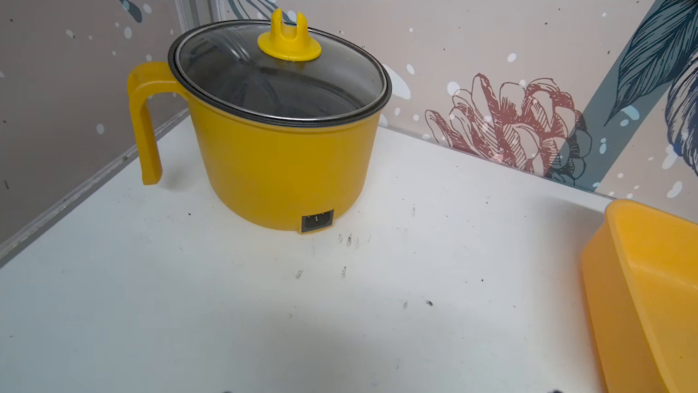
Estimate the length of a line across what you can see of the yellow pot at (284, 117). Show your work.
Real size: about 14.6 cm
Edge pixels: (221, 199), (284, 25)
Apparent size = sqrt((284 - 221)^2 + (199 - 25)^2) = 185 px
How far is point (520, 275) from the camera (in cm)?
33.4
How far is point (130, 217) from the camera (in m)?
0.276
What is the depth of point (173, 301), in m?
0.238
